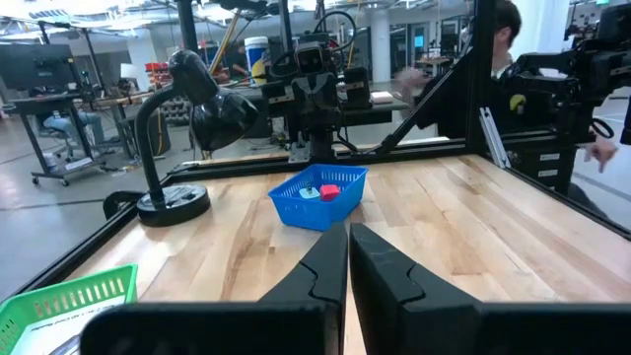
Distance of the spot at pixel (178, 223) from the lens? In centimeters, please. A rough figure will do. Roughly 58 cm
I'd like the distance from the camera to the spot at pixel (167, 98). In centimeters, please. A rough figure will do. Roughly 53 cm
So how far away from us is the spot at pixel (134, 52) in this picture? In centimeters, please. A rough figure will do. Roughly 361 cm
